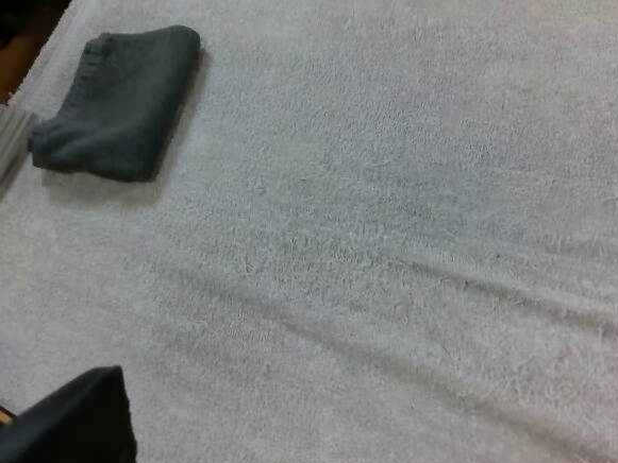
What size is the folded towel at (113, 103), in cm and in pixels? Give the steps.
Physical span ≈ 14.7 cm
Edges: (86, 172), (141, 33)
Span in the image = √((141 − 86)² + (172 − 33)²) = 149 px
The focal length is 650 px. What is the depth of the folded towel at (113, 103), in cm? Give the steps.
Distance = focal length × physical span ÷ span in the image = 650 × 14.7 ÷ 149 = 64.1 cm
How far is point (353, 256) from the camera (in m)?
0.478
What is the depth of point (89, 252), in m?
0.588
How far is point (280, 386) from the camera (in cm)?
46.6
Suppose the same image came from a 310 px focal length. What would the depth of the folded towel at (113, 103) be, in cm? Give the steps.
Distance = focal length × physical span ÷ span in the image = 310 × 14.7 ÷ 149 = 30.6 cm
